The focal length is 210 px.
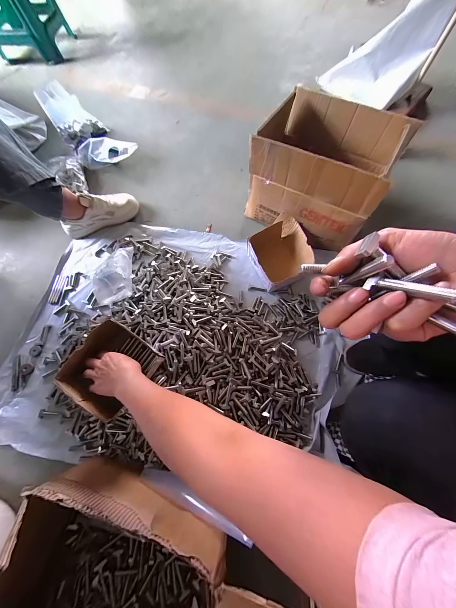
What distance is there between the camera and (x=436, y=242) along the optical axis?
0.152 metres

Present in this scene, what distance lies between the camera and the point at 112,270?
532 millimetres

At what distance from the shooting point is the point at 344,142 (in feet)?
1.997

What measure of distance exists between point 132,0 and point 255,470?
9.925 feet

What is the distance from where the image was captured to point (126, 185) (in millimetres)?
858

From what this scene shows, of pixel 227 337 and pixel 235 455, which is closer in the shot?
pixel 235 455

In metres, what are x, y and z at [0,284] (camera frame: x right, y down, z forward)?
(-0.746, -0.063, 0.695)

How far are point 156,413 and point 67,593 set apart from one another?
482 millimetres

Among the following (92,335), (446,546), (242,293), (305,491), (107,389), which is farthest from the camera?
(242,293)

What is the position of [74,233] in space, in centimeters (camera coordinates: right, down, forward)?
(-52.7, -24.1, 72.7)

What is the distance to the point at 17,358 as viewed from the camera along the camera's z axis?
23.16 inches

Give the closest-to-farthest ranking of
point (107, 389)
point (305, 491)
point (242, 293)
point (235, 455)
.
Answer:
point (305, 491) → point (235, 455) → point (107, 389) → point (242, 293)

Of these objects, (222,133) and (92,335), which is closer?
(92,335)

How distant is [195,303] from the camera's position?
56.7cm

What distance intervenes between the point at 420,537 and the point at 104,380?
0.422 metres

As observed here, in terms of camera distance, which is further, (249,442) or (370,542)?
(249,442)

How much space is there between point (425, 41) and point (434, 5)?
0.308ft

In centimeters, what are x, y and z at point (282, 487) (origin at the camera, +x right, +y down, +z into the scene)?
(4.1, 13.7, 15.8)

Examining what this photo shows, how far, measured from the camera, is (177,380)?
19.34 inches

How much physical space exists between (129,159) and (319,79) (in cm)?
95.8

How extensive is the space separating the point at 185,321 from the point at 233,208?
0.472 metres

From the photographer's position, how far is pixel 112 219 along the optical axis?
0.733m

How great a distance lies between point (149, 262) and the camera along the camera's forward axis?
0.691 meters
